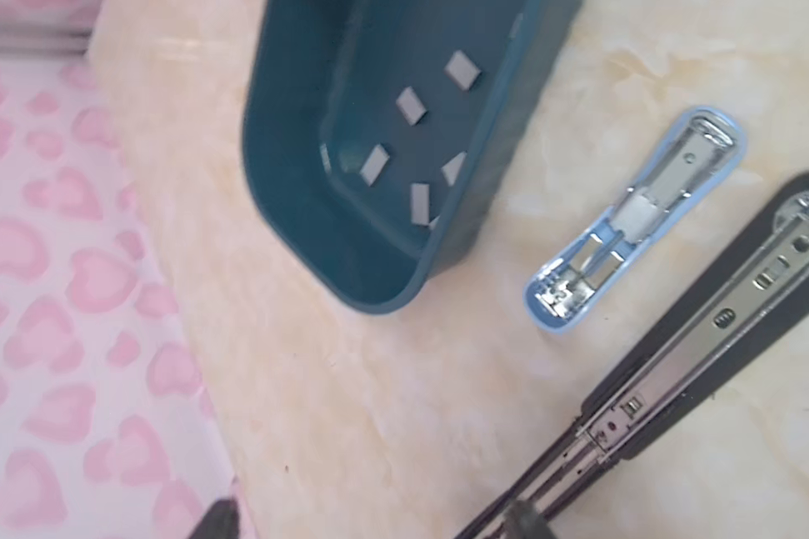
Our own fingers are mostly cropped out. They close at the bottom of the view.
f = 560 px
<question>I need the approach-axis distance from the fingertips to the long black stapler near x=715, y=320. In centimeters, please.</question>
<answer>11.4 centimeters</answer>
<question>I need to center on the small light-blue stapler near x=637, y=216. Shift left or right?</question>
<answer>right</answer>
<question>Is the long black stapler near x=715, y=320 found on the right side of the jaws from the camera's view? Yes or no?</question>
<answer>yes</answer>
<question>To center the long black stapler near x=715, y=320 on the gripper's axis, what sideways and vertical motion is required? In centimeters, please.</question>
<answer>13.8 centimeters right, then 4.5 centimeters down</answer>
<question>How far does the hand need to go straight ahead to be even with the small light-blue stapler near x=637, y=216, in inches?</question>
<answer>6.2 inches</answer>
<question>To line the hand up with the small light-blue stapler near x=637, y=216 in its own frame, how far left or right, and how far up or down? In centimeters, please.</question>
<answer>12.2 centimeters right, then 2.5 centimeters down</answer>
